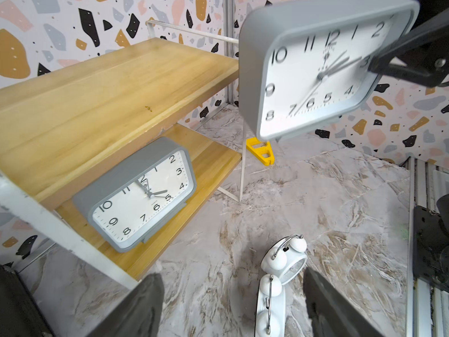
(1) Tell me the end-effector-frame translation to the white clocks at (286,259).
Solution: 0.093 meters right, then 0.193 meters down, then 0.176 meters forward.
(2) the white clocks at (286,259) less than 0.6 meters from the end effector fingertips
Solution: Yes.
